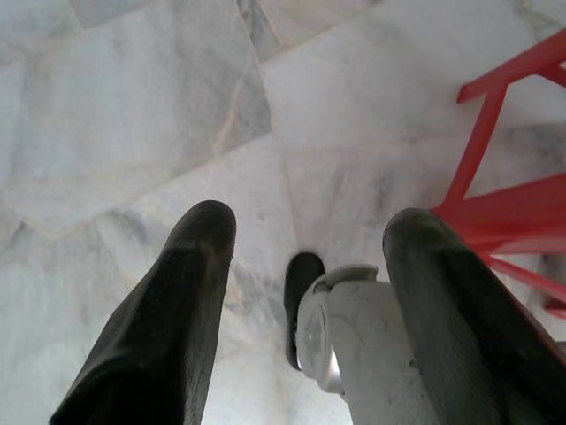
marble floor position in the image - column 133, row 116
